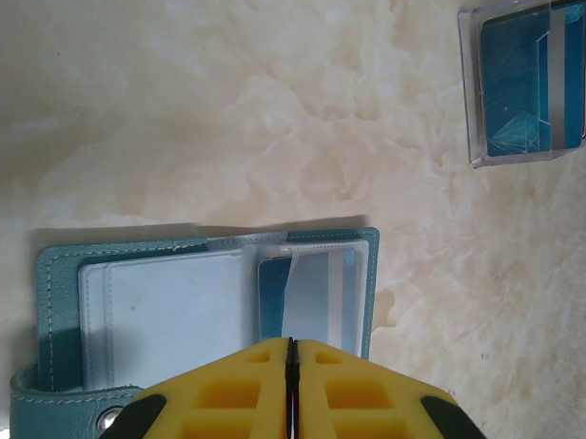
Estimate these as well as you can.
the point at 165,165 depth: 144 mm.
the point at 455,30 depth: 244 mm.
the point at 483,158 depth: 272 mm.
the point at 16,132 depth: 116 mm.
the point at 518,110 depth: 250 mm.
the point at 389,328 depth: 238 mm.
